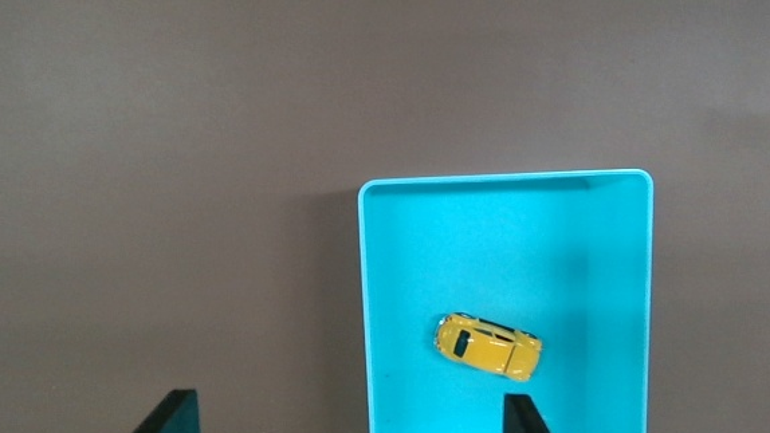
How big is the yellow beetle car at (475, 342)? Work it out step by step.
Physical size ~ 10.3 cm
Edge pixels: (438, 331), (538, 361)
Size in pixels = sqrt((538 - 438)**2 + (361 - 331)**2) = 104 px
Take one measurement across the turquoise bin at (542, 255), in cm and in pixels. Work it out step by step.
Physical size ~ 26.3 cm
Edge pixels: (366, 360), (648, 348)
Size in pixels = sqrt((648 - 366)**2 + (360 - 348)**2) = 282 px
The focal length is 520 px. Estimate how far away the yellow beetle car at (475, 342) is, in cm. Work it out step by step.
Distance = focal length * physical size / size in pixels = 520 * 10.3 / 104 = 51.5 cm
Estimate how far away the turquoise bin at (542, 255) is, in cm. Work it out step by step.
Distance = focal length * physical size / size in pixels = 520 * 26.3 / 282 = 48.5 cm
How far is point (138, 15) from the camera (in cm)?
48.1
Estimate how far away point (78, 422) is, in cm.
52.5
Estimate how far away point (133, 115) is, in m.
0.491
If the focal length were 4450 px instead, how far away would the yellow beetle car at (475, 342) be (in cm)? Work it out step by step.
Distance = focal length * physical size / size in pixels = 4450 * 10.3 / 104 = 440.7 cm
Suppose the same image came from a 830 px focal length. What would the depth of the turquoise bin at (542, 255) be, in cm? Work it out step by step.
Distance = focal length * physical size / size in pixels = 830 * 26.3 / 282 = 77.4 cm
